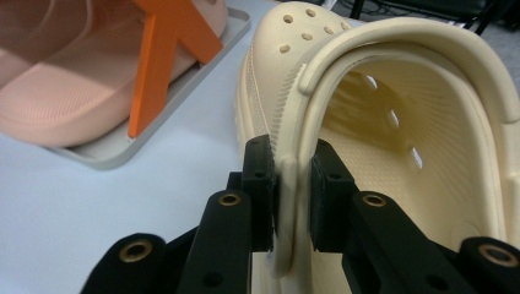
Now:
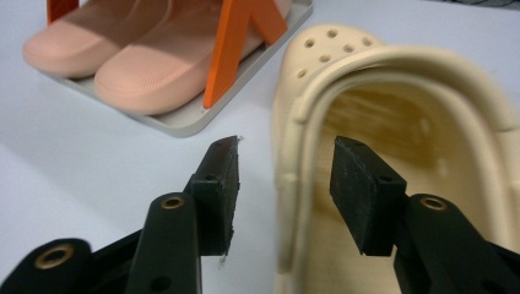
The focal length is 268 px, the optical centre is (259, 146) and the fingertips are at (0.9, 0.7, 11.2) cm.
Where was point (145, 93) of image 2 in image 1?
[56, 123]
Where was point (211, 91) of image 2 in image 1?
[137, 117]
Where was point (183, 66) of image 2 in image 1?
[103, 92]
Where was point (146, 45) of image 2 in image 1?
[58, 66]
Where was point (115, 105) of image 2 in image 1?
[19, 138]
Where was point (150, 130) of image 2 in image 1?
[66, 164]
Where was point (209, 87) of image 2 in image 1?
[133, 116]
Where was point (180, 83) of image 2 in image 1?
[100, 111]
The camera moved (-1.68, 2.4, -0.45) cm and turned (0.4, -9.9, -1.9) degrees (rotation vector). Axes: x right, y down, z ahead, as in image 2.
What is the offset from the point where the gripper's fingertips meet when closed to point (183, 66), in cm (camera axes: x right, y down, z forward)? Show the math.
Same point in image 1: (103, 92)
Lens distortion: small
Corrected for the turn = (103, 92) rotated by (-0.4, 9.9, 1.9) degrees = (162, 94)
Shift in y = 94 - 66 = 28 px
Pixels from centre = 94 - 146 = -52 px
Depth = (focal length * move down - pixels from centre * move ahead) / shift = (268 * 2.4 - (-52) * (-0.45)) / 28 = (643.2 - 23.4) / 28 = 619.8 / 28 = 22.1 cm
Right of the camera = (x - centre x) * depth / focal length = (183 - 259) * 22.1 / 268 = -6.3 cm
Down from the camera = (y - centre y) * depth / focal length = (66 - 146) * 22.1 / 268 = -6.6 cm
Offset = (right, down, depth) - fingertips = (-6.3, -6.6, 22.1) - (0.9, 0.7, 11.2) = (-7.2, -7.3, 10.9) cm
Would the fingertips close on that exact spot? no
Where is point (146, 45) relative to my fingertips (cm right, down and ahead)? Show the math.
Same point in image 1: (58, 66)
Lens distortion: small
Corrected for the turn = (58, 66) rotated by (-0.4, 9.9, 1.9) degrees = (125, 71)
Shift in y = 71 - 45 = 26 px
Pixels from centre = 71 - 146 = -75 px
Depth = (focal length * move down - pixels from centre * move ahead) / shift = (268 * 2.4 - (-75) * (-0.45)) / 26 = (643.2 - 33.75) / 26 = 609.45 / 26 = 23.4 cm
Right of the camera ≈ -10.0 cm
Down from the camera ≈ -8.9 cm
Offset = (right, down, depth) - fingertips = (-10.0, -8.9, 23.4) - (0.9, 0.7, 11.2) = (-10.9, -9.6, 12.2) cm
Would the fingertips close on that exact spot? no
